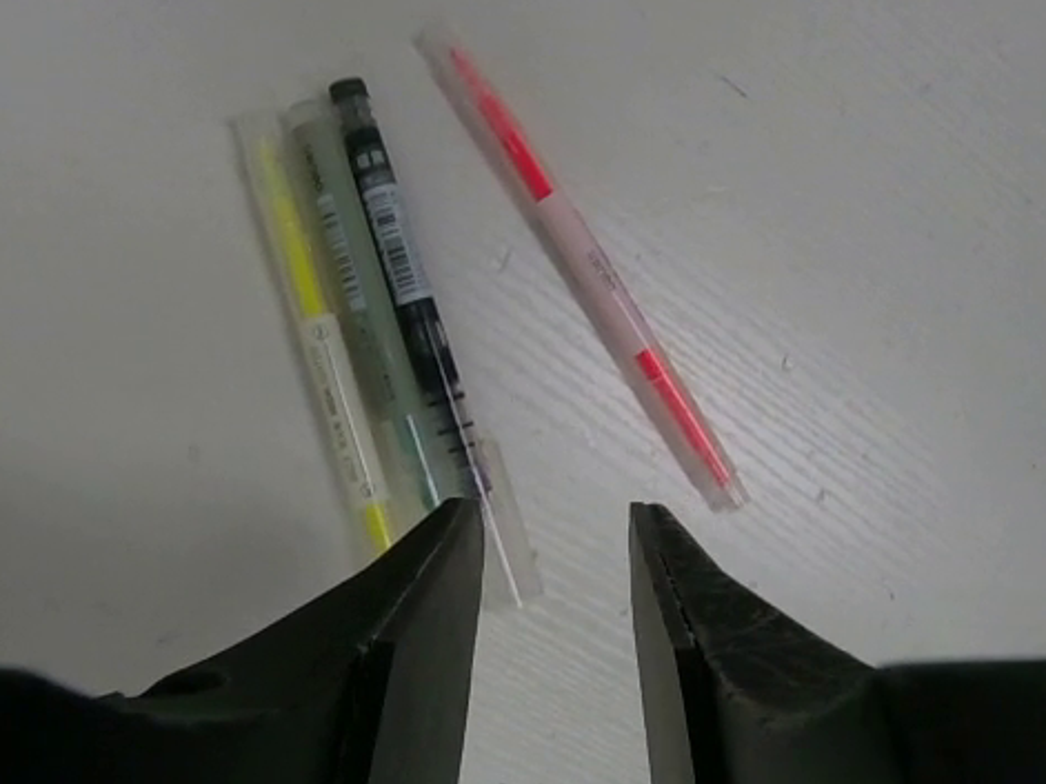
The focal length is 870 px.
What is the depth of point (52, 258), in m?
0.199
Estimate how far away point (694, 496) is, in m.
0.246
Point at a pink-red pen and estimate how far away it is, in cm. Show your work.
Pixel: (616, 316)
Opposite edges: (432, 26), (737, 506)
Size in the image = √((737 - 432)² + (506 - 26)²) = 569 px
Actual size ≈ 15.4 cm
Depth = focal length × actual size / size in the image = 870 × 15.4 / 569 = 23.5 cm
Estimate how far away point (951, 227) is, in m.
0.274
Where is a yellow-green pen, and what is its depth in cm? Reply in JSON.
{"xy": [260, 134], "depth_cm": 21.3}
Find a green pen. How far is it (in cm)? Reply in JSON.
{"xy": [369, 320], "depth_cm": 21.4}
